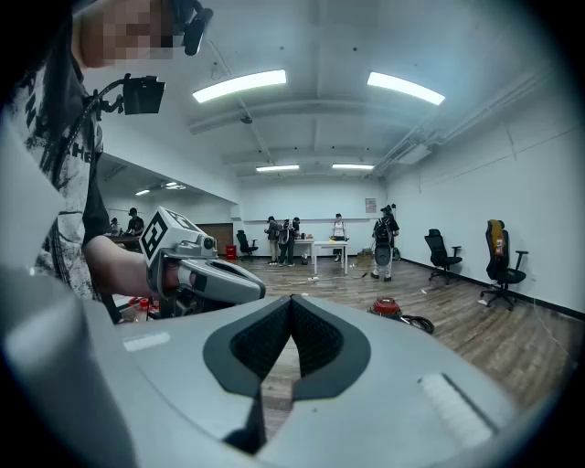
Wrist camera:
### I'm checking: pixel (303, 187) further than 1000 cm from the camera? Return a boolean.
false

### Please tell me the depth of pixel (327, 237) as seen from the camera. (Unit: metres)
5.131 m

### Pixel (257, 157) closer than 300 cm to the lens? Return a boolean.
false

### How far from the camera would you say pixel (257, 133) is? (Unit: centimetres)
277.2 cm

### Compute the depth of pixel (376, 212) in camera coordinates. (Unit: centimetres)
484.0 cm

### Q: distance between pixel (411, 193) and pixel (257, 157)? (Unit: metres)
4.797 m

